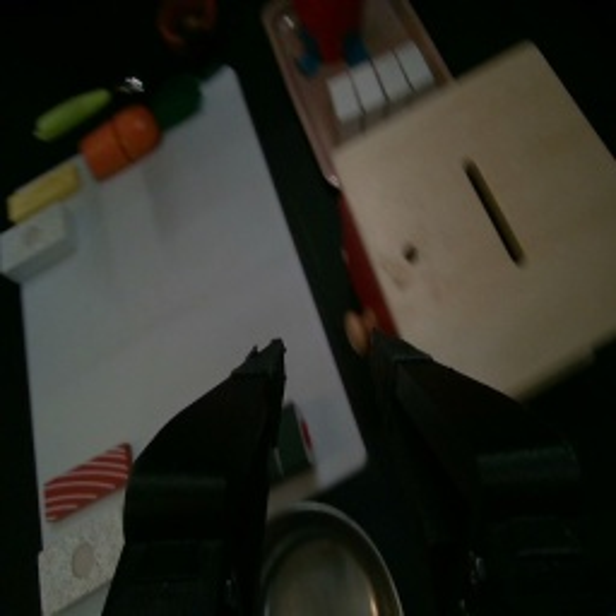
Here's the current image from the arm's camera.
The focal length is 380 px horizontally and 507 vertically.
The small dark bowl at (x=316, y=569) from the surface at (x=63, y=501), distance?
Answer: ~8.3in.
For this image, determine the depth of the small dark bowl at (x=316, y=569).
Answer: ~10.4in.
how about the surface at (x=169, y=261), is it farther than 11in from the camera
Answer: Yes.
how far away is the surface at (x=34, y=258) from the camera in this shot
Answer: ~14.7in.
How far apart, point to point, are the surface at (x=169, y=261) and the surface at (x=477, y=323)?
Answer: ~11.0in.
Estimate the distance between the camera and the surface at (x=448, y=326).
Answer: ~7.8in.
